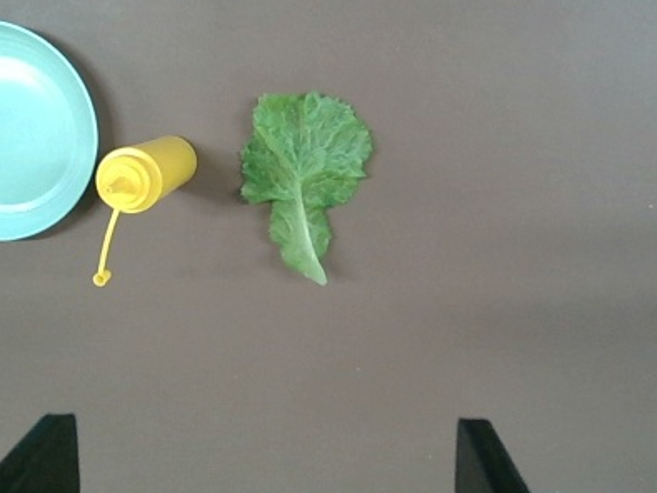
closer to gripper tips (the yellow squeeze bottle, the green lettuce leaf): the yellow squeeze bottle
